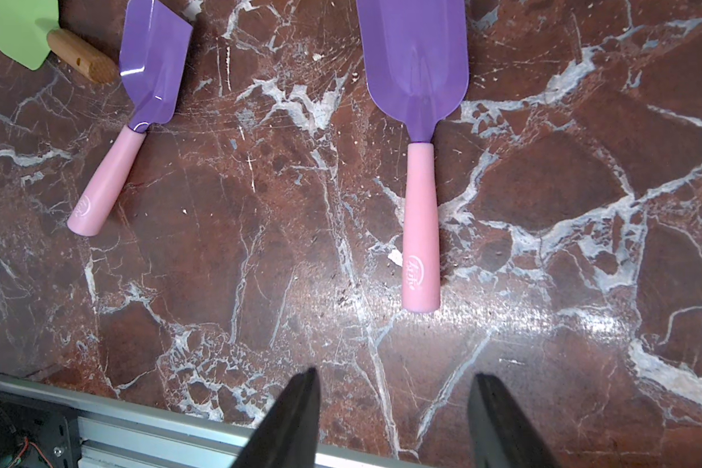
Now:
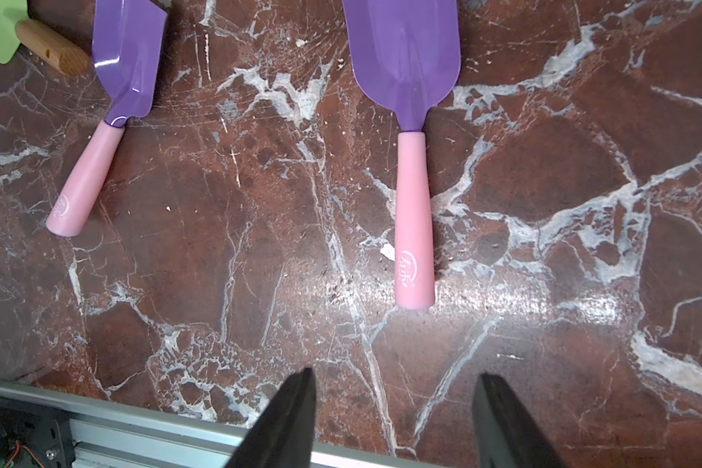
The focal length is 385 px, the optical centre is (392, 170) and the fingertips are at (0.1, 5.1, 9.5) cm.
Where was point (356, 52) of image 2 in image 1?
[370, 66]
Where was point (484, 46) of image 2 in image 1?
[491, 64]
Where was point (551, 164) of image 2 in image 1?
[553, 176]
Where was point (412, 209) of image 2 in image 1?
[420, 216]
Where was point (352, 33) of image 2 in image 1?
[367, 49]
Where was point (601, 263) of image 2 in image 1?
[600, 272]
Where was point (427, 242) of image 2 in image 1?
[433, 248]
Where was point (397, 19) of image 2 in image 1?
[410, 37]
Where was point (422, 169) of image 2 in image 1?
[430, 178]
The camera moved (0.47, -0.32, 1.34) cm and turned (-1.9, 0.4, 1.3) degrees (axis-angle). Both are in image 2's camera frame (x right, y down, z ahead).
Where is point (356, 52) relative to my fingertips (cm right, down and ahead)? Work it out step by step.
Match in image 1: (370, 66)
Lens distortion: small
With the camera's turn undone = (370, 66) rotated by (1.9, -0.4, -1.3) degrees = (365, 53)
Parallax in x = 365 - 356 = 9 px, too small to triangulate
Estimated depth ≈ 24.1 cm
Right of the camera ≈ -2.2 cm
Down from the camera ≈ -6.9 cm
Offset = (right, down, depth) - fingertips = (-2.2, -6.9, 24.1) - (0.1, 5.1, 9.5) = (-2.3, -12.0, 14.6) cm
Would closing now pinch that exact spot? no
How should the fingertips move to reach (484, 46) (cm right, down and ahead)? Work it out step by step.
Match in image 1: (491, 64)
Lens distortion: small
With the camera's turn undone = (491, 64) rotated by (1.9, -0.4, -1.3) degrees = (487, 48)
Parallax in x = 487 - 484 = 3 px, too small to triangulate
Estimated depth ≈ 23.5 cm
Right of the camera ≈ 5.7 cm
Down from the camera ≈ -7.1 cm
Offset = (right, down, depth) - fingertips = (5.7, -7.1, 23.5) - (0.1, 5.1, 9.5) = (5.6, -12.2, 14.0) cm
Would closing now pinch that exact spot? no
